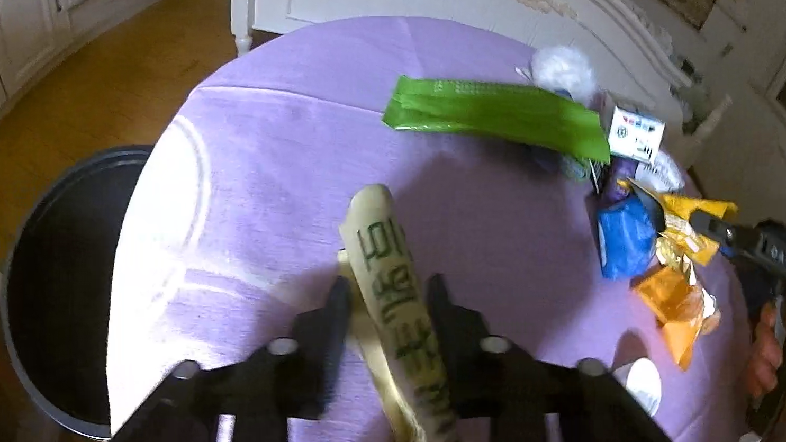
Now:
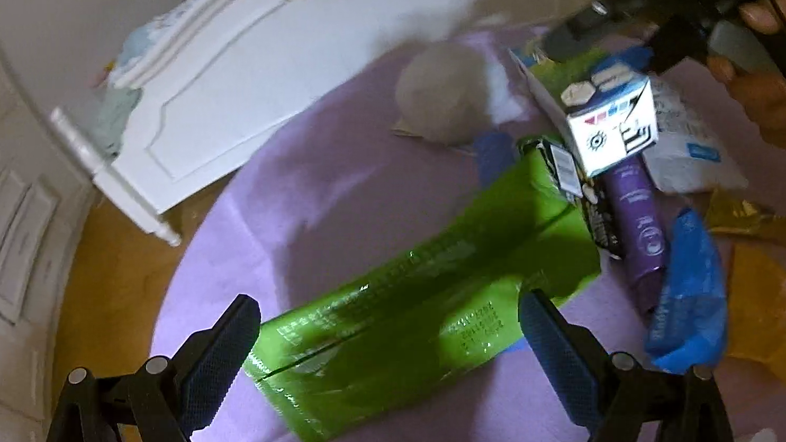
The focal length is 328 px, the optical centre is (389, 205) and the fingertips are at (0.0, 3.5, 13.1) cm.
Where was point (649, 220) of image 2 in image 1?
[623, 184]
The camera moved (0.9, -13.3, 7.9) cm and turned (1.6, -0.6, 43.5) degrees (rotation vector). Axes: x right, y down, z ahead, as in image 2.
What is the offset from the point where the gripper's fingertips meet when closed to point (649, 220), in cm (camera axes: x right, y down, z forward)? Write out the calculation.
Match in image 1: (623, 184)
Lens distortion: too large to triangulate
Depth ≈ 11.2 cm
Right of the camera ≈ 11.6 cm
Down from the camera ≈ 0.7 cm
Offset = (right, down, depth) - fingertips = (11.6, 0.7, 11.2) - (0.0, 3.5, 13.1) = (11.6, -2.8, -1.9) cm
If I closed now, would that point be between the fingertips? no
